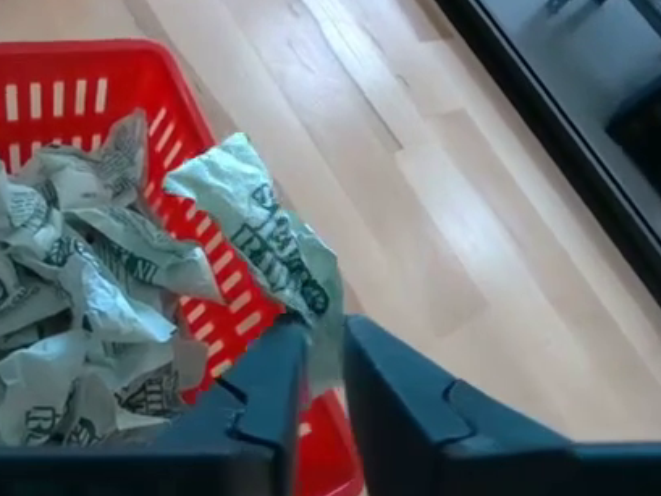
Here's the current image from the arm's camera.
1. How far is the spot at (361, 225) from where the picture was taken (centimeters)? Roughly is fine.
approx. 26 cm
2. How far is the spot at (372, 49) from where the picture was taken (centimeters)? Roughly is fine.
approx. 33 cm
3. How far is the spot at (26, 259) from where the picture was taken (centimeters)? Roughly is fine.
approx. 13 cm
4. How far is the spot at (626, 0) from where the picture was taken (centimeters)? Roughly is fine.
approx. 307 cm
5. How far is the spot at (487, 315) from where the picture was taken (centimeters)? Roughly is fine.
approx. 27 cm
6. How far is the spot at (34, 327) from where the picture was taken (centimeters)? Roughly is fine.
approx. 13 cm
